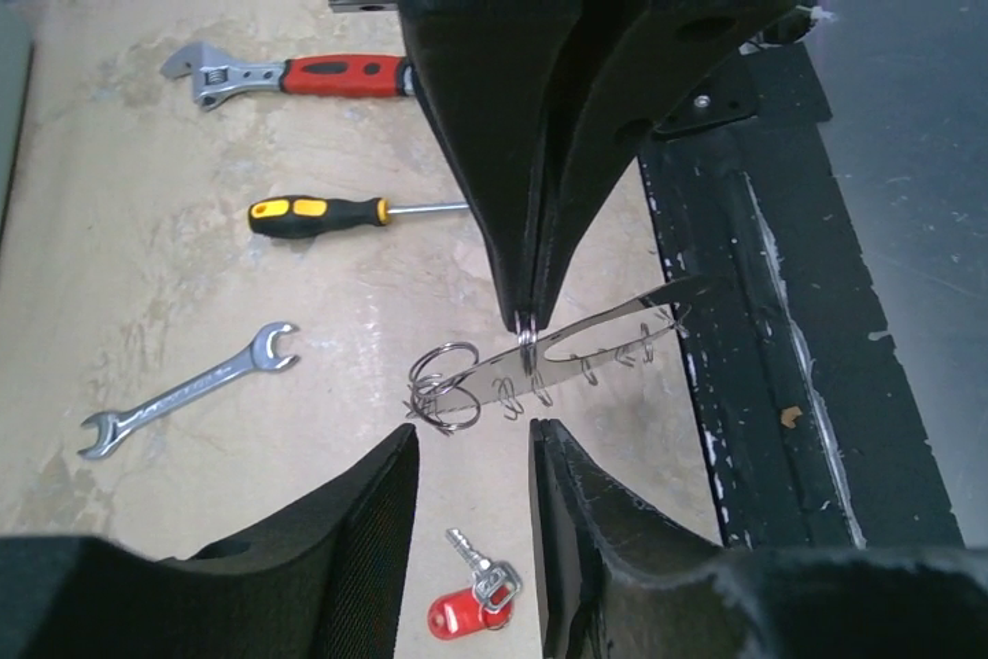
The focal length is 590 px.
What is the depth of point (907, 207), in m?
0.35
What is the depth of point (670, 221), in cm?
37.8
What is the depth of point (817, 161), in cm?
36.7
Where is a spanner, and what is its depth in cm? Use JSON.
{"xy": [117, 424], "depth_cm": 40.4}
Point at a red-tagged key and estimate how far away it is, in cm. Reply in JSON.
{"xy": [457, 617], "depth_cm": 32.4}
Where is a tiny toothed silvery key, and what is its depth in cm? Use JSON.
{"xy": [497, 584], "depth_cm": 32.7}
